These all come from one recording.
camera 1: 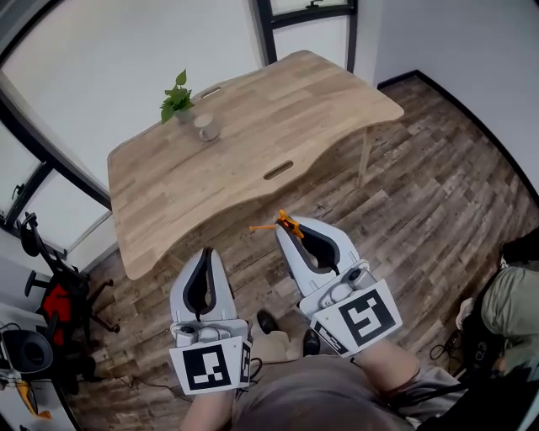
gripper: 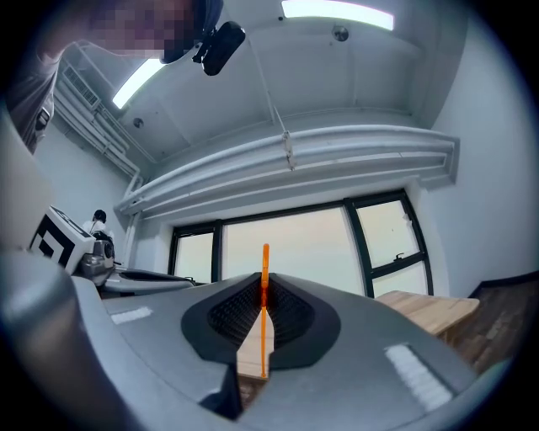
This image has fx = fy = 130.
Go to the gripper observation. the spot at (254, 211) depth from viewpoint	1.52 metres.
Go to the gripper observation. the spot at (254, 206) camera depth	1.37 metres.
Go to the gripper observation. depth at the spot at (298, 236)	1.42 metres.
